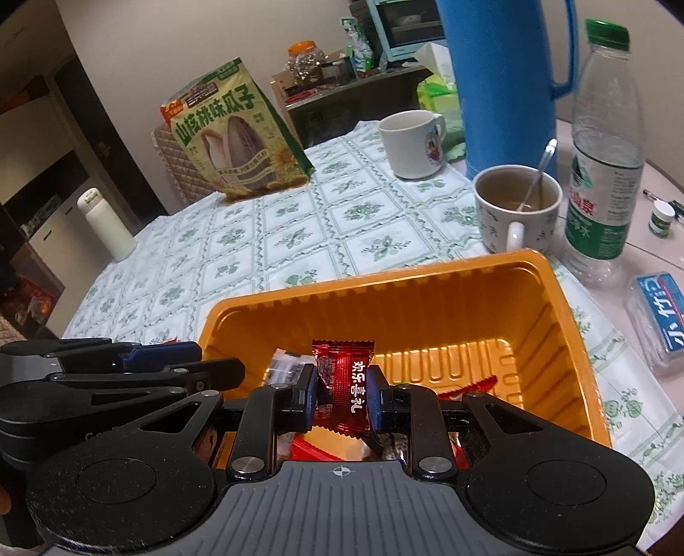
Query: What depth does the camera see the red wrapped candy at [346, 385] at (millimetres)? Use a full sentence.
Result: By my estimate, the red wrapped candy at [346, 385] is 135 millimetres from the camera.
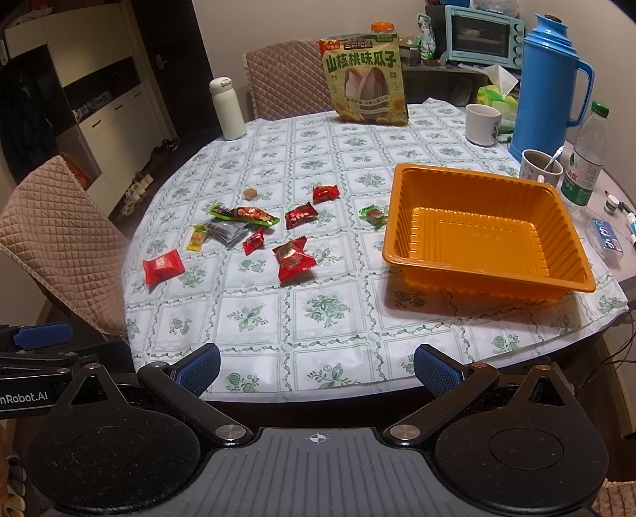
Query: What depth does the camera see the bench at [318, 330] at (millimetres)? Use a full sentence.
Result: By my estimate, the bench at [318, 330] is 342 millimetres from the camera.
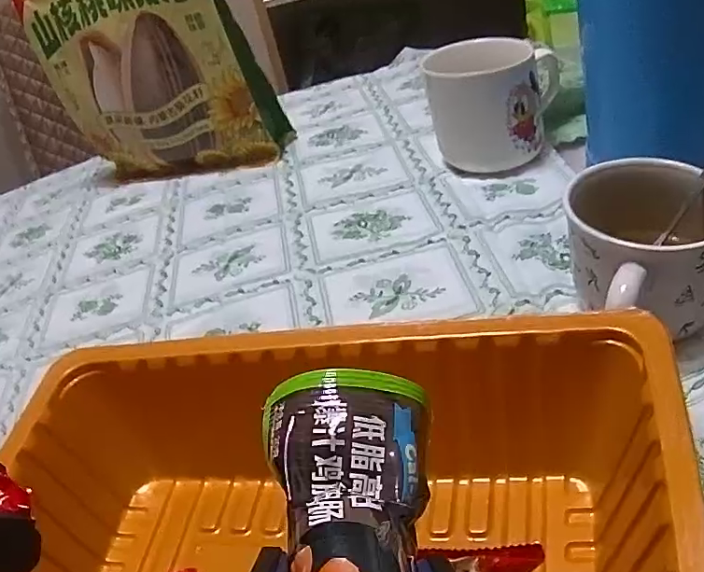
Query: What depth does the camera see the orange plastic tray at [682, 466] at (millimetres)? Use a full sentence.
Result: By my estimate, the orange plastic tray at [682, 466] is 191 millimetres from the camera.
